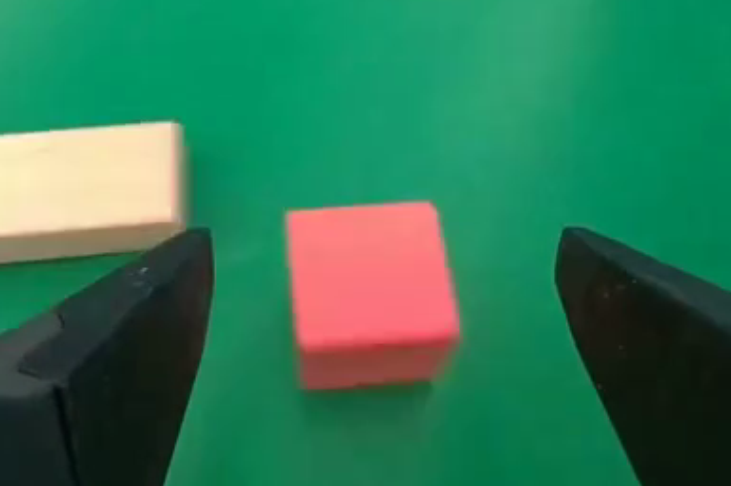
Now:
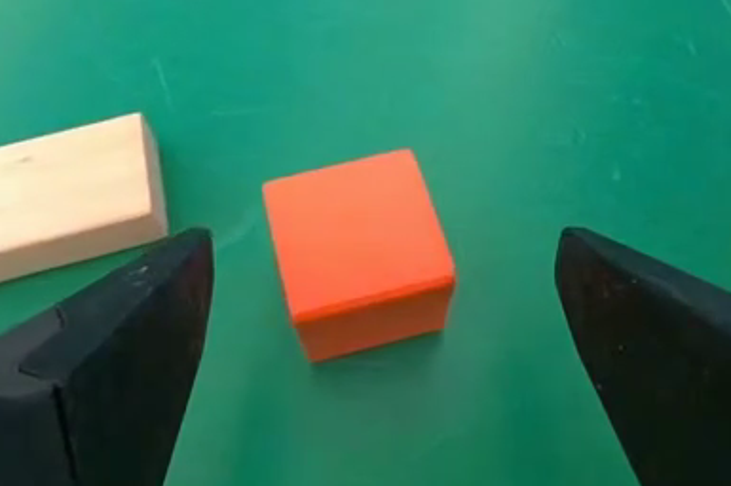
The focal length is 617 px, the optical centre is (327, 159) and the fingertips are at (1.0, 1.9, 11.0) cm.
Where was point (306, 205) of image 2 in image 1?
[326, 241]
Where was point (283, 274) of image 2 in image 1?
[296, 303]
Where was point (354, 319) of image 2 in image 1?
[359, 356]
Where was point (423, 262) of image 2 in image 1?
[429, 311]
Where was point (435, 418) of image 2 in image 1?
[425, 460]
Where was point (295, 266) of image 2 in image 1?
[308, 298]
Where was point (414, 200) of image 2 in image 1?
[429, 252]
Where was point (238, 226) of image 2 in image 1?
[252, 245]
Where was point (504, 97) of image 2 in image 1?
[525, 163]
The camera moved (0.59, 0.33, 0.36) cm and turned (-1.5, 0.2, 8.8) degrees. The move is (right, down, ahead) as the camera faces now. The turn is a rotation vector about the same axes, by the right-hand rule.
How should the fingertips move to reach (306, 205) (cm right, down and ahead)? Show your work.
Match in image 1: (326, 241)
Lens distortion: small
Without the rotation = (326, 241) rotated by (1.5, -0.2, -8.8) degrees = (335, 224)
Shift in x = 335 - 306 = 29 px
Pixels from centre = 335 - 327 = 8 px
Depth = (focal length · move right - pixels from centre · move ahead) / shift = (617 · 0.59 - 8 · 0.36) / 29 = (364.03 - 2.88) / 29 = 361.15 / 29 = 12.5 cm
Right of the camera = (x - centre x) · depth / focal length = (306 - 327) · 12.5 / 617 = -0.4 cm
Down from the camera = (y - centre y) · depth / focal length = (205 - 159) · 12.5 / 617 = 0.9 cm
From the fingertips = (right, down, depth) - fingertips = (-0.4, 0.9, 12.5) - (1.0, 1.9, 11.0) = (-1.4, -1.0, 1.5) cm
Between the fingers? no
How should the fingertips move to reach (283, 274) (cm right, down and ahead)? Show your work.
Match in image 1: (296, 303)
Lens distortion: small
Without the rotation = (296, 303) rotated by (1.5, -0.2, -8.8) degrees = (315, 289)
Shift in x = 315 - 283 = 32 px
Pixels from centre = 315 - 327 = -12 px
Depth = (focal length · move right - pixels from centre · move ahead) / shift = (617 · 0.59 - (-12) · 0.36) / 32 = (364.03 - (-4.32)) / 32 = 368.35 / 32 = 11.5 cm
Right of the camera = (x - centre x) · depth / focal length = (283 - 327) · 11.5 / 617 = -0.8 cm
Down from the camera = (y - centre y) · depth / focal length = (274 - 159) · 11.5 / 617 = 2.1 cm
From the fingertips = (right, down, depth) - fingertips = (-0.8, 2.1, 11.5) - (1.0, 1.9, 11.0) = (-1.8, 0.2, 0.5) cm
Between the fingers? yes
